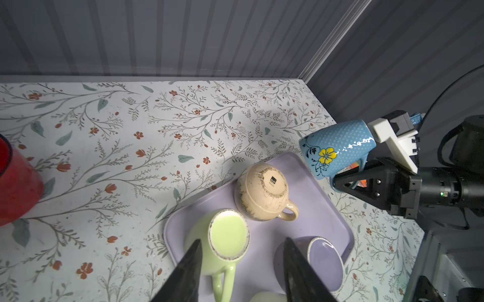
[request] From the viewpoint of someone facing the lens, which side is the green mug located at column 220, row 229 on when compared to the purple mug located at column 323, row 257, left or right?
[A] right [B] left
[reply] A
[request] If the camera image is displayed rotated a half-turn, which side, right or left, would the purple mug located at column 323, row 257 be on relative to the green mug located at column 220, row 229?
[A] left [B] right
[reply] A
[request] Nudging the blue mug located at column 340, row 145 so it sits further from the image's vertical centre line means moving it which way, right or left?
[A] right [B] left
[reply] A
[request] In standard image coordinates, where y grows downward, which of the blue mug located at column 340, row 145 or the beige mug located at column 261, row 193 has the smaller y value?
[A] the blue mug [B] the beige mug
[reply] A
